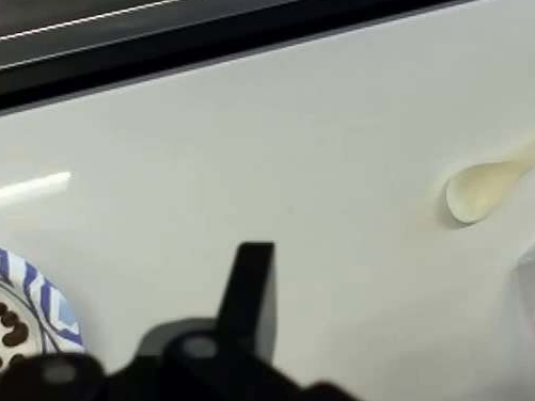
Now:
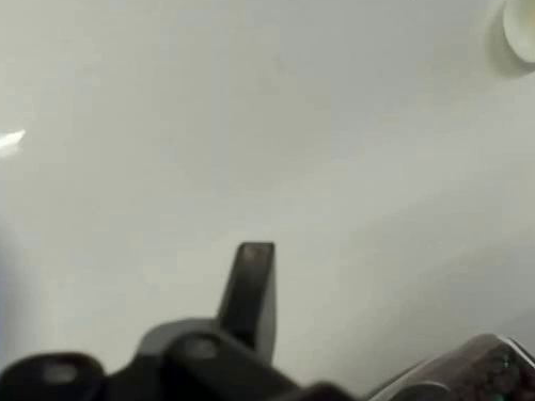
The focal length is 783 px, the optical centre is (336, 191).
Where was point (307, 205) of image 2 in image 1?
[298, 307]
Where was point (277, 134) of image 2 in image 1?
[283, 257]
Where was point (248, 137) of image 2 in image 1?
hidden
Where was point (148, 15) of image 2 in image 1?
[206, 173]
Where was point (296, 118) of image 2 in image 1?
[297, 247]
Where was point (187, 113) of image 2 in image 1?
[223, 239]
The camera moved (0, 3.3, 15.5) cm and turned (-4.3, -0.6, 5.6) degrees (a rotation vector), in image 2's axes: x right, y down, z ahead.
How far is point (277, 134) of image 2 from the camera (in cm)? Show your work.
In image 1: (283, 257)
Lens distortion: small
Without the rotation = (283, 257) rotated by (4.3, 0.6, -5.6) degrees = (295, 203)
Disparity in y = 203 − 134 = 69 px
Pixels from centre = 203 − 191 = 12 px
Depth = (focal length × move down − pixels from centre × move ahead) / disparity = (783 × 3.3 − 12 × 15.5) / 69 = (2583.9 − 186) / 69 = 2397.9 / 69 = 34.8 cm
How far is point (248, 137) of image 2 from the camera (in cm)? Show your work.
In image 1: hidden, so can't triangulate
Depth ≈ 33.9 cm
